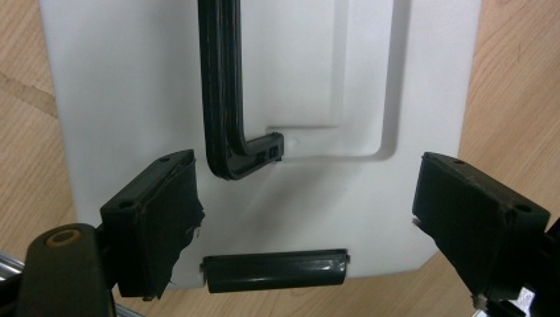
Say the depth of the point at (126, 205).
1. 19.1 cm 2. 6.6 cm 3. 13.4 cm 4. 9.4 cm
2.
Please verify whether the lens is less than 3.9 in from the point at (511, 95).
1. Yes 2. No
2.
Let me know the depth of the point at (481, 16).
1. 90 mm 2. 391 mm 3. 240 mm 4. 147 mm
4.
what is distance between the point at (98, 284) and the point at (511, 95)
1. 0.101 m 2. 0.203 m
2.
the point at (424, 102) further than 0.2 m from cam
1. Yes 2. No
2.
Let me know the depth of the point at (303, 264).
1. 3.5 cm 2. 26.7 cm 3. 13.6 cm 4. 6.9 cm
3.
